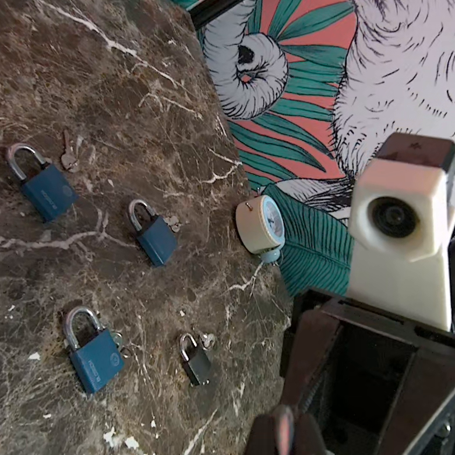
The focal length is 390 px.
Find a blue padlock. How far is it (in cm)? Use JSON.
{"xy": [154, 235], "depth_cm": 43.1}
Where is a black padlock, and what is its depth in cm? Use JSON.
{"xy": [197, 362], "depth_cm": 43.2}
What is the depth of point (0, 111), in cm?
33.0
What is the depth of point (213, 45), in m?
0.846
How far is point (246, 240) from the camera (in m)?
0.642
